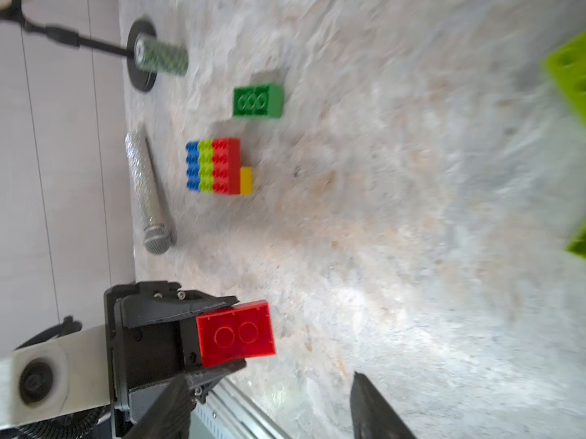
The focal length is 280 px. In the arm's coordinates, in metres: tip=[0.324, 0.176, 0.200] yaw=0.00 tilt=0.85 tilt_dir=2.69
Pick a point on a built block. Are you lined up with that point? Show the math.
Built block: at (217, 166)
Going straight down, the gripper lands at: (435, 272)
Offset right in the picture ≈ -0.244 m
Offset up in the picture ≈ 0.088 m
Picture right, in the arm's axes = (cos(yaw), sin(yaw)) = (cos(0.00), sin(0.00)) = (1.000, 0.000)
Picture up, in the arm's axes = (-sin(yaw), cos(yaw)) = (0.000, 1.000)
Move = offset right × picture right + offset up × picture up = -0.244 × (1.000, 0.000) + 0.088 × (0.000, 1.000) = (-0.244, 0.088) m
Target = tip + move = (0.324, 0.176) + (-0.244, 0.088) = (0.080, 0.264) m
Length of the move = √((-0.244)² + 0.088²) = 0.259 m
Lined up (within 0.02 m)? 0.259 ≥ 0.02, so no
